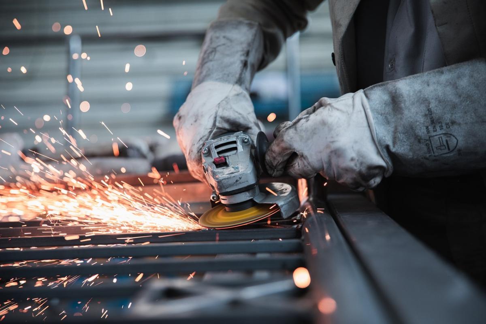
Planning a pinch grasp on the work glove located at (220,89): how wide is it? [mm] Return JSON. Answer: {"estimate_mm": 112}
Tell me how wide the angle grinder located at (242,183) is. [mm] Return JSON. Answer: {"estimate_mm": 122}
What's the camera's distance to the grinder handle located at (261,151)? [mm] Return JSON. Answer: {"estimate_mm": 824}
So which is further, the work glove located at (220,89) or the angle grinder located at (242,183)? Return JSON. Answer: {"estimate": "work glove"}
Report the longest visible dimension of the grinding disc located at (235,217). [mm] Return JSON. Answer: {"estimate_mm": 119}
